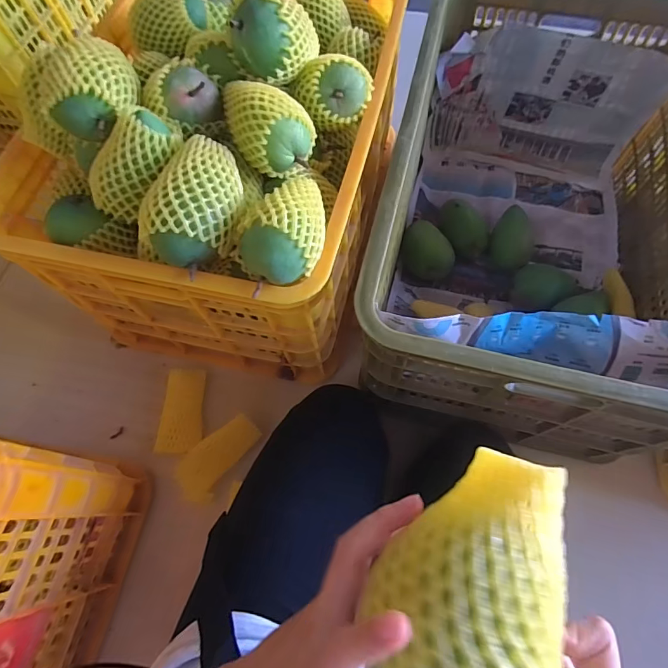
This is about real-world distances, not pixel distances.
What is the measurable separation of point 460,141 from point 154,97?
1.948 feet

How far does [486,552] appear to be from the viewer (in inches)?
7.20

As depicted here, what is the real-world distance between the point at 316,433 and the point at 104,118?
417 millimetres

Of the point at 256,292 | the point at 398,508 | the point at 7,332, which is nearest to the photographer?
the point at 398,508

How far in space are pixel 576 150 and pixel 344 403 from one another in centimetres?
66.4

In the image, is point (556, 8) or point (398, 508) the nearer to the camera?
point (398, 508)

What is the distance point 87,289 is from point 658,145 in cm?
86.5

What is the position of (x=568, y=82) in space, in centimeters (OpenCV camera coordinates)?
(39.0, -41.9, 66.8)

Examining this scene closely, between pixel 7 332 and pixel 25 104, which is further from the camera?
pixel 7 332

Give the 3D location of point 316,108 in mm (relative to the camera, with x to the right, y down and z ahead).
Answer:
(-19, -261, 475)

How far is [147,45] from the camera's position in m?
0.561

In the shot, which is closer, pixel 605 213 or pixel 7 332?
pixel 605 213

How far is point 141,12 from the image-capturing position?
1.765 ft

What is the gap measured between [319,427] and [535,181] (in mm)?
623

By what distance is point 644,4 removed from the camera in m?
0.554

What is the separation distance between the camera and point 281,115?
16.06 inches

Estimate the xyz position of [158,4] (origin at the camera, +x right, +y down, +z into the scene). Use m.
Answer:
(-0.227, -0.428, 0.533)

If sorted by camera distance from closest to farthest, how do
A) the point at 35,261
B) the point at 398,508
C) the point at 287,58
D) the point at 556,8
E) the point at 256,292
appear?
1. the point at 398,508
2. the point at 256,292
3. the point at 287,58
4. the point at 35,261
5. the point at 556,8

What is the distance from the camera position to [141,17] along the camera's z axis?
0.542m

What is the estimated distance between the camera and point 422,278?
0.699m

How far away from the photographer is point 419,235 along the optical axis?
668 millimetres

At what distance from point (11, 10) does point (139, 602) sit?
94.3cm

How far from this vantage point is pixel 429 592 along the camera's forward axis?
0.602ft
